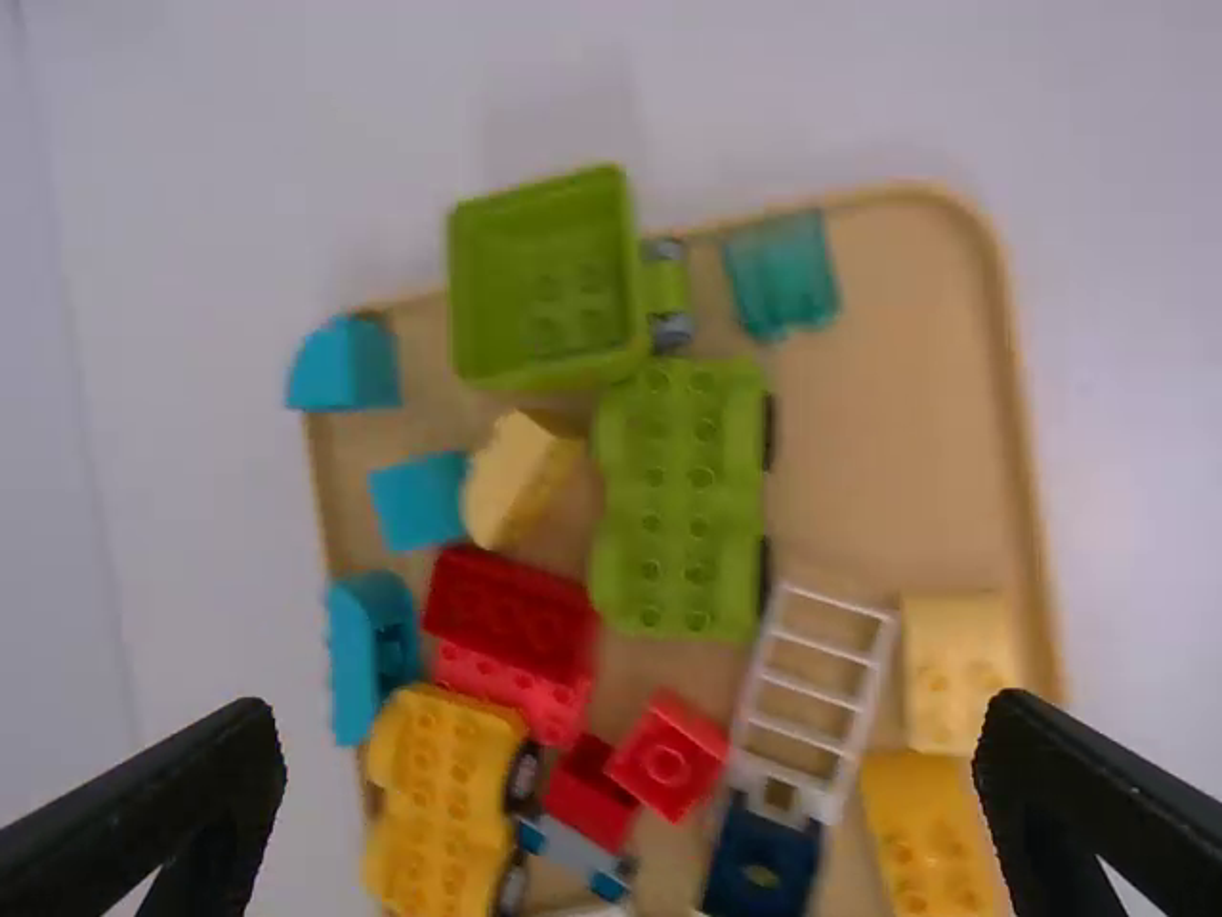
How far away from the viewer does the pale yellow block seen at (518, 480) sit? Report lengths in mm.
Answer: 259 millimetres.
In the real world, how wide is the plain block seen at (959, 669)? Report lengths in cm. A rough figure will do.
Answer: 4 centimetres.
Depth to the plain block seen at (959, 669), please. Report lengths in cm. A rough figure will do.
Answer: 23 centimetres.
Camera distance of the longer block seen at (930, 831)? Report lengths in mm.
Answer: 239 millimetres.
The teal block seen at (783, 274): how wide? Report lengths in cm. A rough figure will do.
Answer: 3 centimetres.
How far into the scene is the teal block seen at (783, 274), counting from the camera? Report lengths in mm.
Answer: 246 millimetres.
